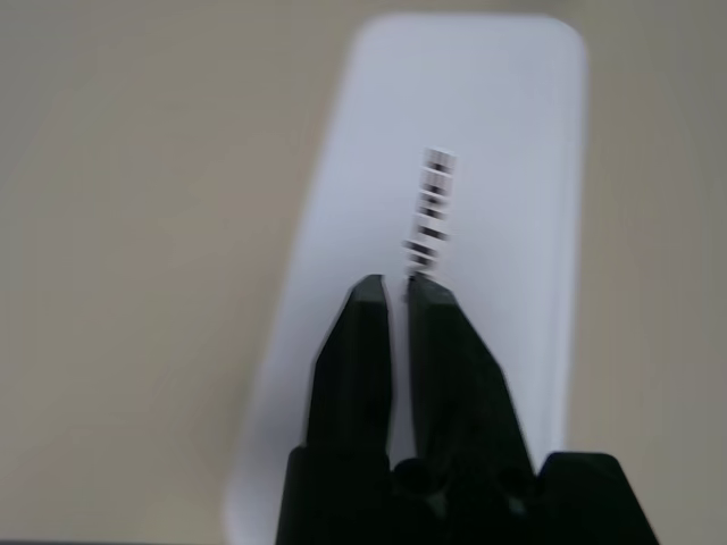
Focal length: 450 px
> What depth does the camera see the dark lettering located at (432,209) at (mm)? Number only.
159
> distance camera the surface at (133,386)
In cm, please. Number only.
15.8
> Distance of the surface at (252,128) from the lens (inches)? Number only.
7.6
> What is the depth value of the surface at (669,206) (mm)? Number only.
151
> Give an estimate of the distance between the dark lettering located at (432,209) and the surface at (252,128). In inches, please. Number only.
3.5
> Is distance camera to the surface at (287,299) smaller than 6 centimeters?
no
